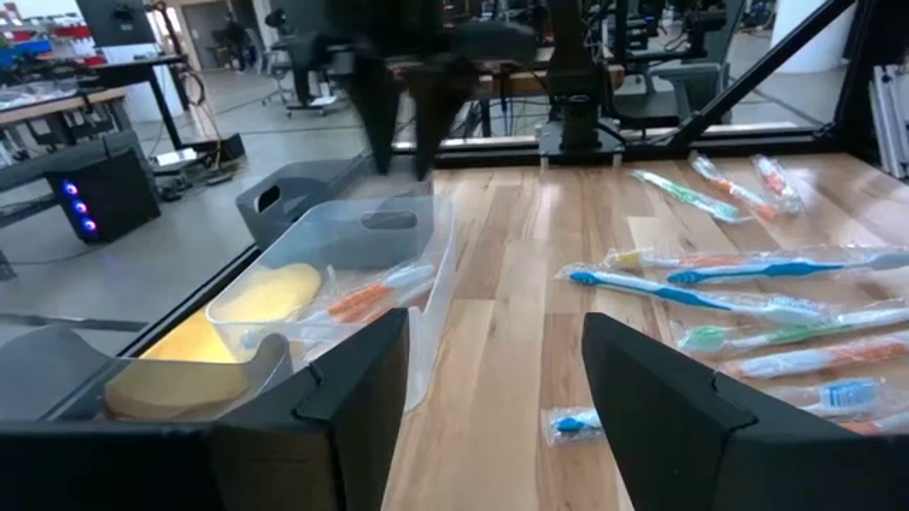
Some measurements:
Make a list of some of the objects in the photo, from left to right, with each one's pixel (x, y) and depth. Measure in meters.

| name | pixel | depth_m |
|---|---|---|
| black computer tower | [102, 200] | 2.926 |
| yellow sponge | [147, 391] | 0.325 |
| yellow sponge | [266, 294] | 0.397 |
| clear plastic bin | [350, 243] | 0.473 |
| blue toothbrush | [578, 422] | 0.278 |
| office chair | [696, 83] | 1.733 |
| green toothbrush | [702, 338] | 0.320 |
| green toothbrush | [725, 212] | 0.512 |
| blue toothbrush | [771, 270] | 0.391 |
| blue toothbrush | [780, 311] | 0.330 |
| blue toothbrush | [858, 395] | 0.262 |

